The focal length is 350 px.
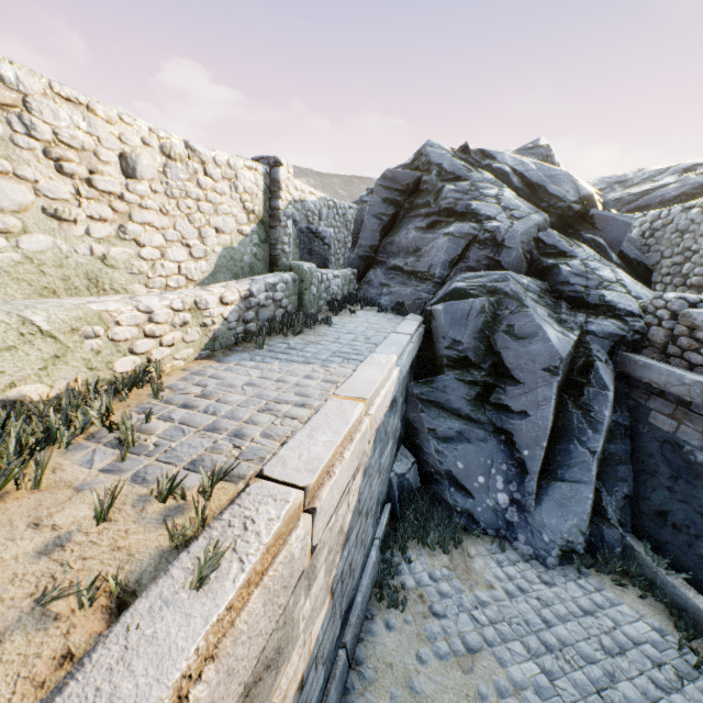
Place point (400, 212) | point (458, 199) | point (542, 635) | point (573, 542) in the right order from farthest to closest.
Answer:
point (400, 212), point (458, 199), point (573, 542), point (542, 635)

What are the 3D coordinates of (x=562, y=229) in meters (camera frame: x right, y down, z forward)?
(5.32, -3.08, 8.84)

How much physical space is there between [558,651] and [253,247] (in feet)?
26.2

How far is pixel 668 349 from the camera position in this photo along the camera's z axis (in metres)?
6.28

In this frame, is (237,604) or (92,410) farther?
(92,410)

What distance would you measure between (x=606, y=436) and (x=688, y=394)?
143 centimetres

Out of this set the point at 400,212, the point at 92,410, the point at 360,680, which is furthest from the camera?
the point at 400,212

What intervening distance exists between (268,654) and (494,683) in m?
3.84

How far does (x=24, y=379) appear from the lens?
2.80 metres

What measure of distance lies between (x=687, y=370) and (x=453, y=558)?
5057 millimetres

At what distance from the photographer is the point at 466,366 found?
7207 millimetres

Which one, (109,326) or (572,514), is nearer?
(109,326)

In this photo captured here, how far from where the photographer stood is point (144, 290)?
4.75 metres

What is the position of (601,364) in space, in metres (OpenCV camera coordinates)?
(4.74, 0.24, 6.66)

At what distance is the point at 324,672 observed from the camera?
11.8 ft

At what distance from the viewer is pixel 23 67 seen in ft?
10.6

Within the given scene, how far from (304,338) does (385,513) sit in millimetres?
3448

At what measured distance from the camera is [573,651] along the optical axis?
464 cm

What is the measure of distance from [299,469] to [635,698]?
531cm

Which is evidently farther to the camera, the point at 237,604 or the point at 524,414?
the point at 524,414

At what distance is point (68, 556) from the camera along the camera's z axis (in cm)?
180

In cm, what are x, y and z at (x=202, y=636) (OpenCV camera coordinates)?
(-58, 111, 137)

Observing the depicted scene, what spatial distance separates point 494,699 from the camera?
4.08 metres
